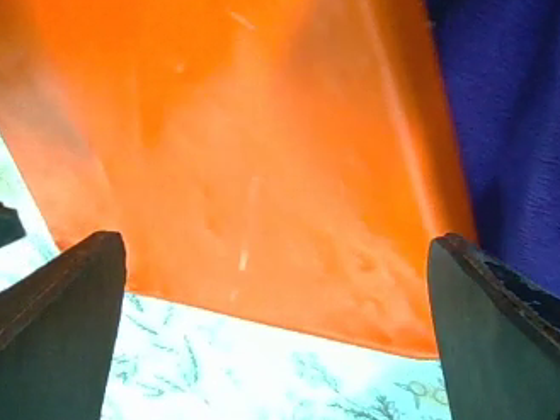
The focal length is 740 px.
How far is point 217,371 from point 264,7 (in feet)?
0.602

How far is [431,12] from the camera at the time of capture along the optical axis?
162 millimetres

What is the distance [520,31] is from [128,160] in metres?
0.137

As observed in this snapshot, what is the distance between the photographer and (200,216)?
23.5 centimetres

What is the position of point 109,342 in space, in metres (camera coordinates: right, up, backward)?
(-0.032, -0.025, -0.139)

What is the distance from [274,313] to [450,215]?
0.083m

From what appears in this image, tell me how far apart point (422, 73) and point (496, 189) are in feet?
0.109

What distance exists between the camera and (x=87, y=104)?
238mm

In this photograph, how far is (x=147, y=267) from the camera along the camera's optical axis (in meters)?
0.271

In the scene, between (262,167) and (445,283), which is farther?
(262,167)

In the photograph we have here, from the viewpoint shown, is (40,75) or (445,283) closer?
(445,283)

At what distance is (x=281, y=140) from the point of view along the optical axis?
193 millimetres

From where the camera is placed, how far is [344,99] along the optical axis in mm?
171

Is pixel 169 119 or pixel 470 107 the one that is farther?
pixel 169 119

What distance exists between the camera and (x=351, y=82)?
16.7cm

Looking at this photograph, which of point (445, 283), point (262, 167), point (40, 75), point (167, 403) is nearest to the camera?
point (445, 283)

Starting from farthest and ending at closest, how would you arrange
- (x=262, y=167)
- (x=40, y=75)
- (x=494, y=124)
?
(x=40, y=75) > (x=262, y=167) > (x=494, y=124)

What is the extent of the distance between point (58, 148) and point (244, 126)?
3.70 inches

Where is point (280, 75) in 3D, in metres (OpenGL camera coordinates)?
(0.000, 0.033, -0.180)

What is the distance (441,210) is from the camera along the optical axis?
173 mm

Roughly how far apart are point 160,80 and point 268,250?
5.9 cm

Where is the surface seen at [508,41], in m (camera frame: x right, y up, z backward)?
(0.048, 0.035, -0.152)

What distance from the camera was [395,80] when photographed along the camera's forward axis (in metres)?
0.160
